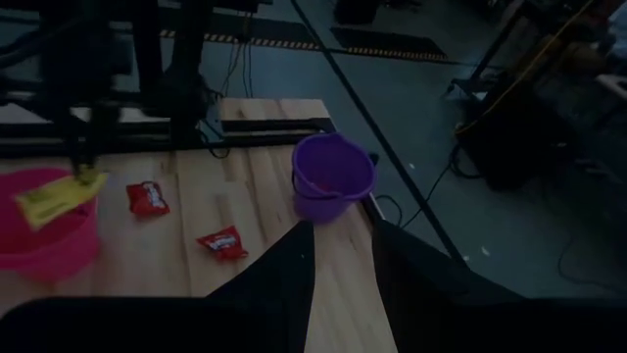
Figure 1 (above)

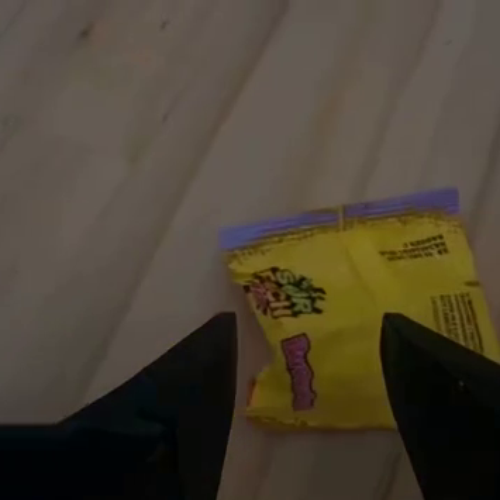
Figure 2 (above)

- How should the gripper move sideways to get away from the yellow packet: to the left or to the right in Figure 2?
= left
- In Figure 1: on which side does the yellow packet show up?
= left
